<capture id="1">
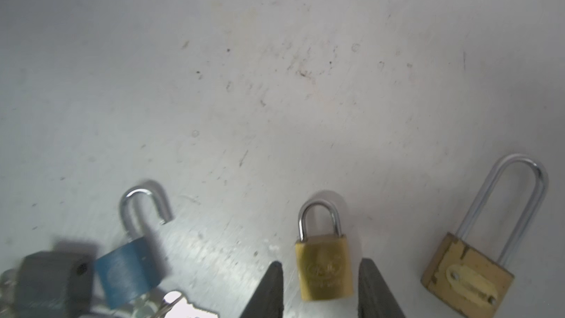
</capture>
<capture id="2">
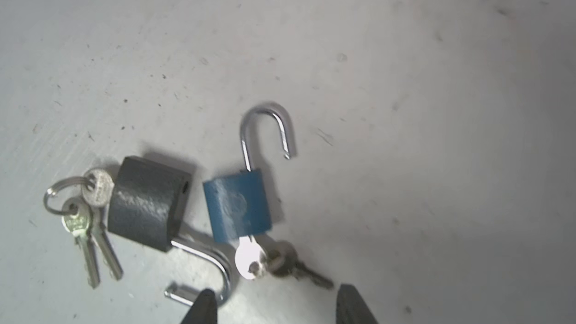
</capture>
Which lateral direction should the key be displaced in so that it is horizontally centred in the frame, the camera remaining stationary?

Right.

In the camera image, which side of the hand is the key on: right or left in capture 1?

Left.

